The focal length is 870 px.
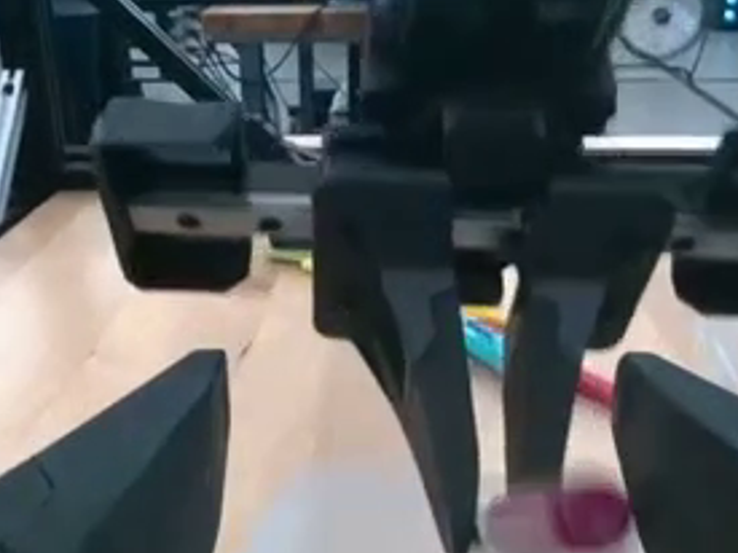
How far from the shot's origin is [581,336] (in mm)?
195

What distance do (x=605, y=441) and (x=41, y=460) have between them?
382mm

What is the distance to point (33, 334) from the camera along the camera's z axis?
523mm

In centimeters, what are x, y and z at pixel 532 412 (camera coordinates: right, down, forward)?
(3.5, 2.9, 18.8)

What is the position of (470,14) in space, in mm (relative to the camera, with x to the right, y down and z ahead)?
(21, -55, 184)

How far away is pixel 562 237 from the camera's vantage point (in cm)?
19.9

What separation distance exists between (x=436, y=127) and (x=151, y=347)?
34.1 cm

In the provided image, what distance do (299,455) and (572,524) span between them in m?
0.267

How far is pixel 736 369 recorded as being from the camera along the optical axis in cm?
49.2

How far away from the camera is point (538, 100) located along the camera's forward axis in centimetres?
20.9

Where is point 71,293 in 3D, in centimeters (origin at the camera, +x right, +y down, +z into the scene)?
(-20.0, 1.2, 57.7)

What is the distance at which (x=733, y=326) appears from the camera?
54.0cm

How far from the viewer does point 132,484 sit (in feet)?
0.232

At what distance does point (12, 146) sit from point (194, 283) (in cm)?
55.8

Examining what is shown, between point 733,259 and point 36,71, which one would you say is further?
point 36,71

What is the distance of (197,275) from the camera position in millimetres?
238

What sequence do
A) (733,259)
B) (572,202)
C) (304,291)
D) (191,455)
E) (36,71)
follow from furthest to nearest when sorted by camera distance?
(36,71)
(304,291)
(733,259)
(572,202)
(191,455)

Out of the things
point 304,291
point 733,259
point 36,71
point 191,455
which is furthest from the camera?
point 36,71

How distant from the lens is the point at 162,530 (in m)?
0.078

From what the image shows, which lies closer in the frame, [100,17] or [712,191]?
[712,191]

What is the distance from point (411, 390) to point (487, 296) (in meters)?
0.046

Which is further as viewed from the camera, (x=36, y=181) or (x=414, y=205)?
(x=36, y=181)

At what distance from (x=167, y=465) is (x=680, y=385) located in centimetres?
5.4
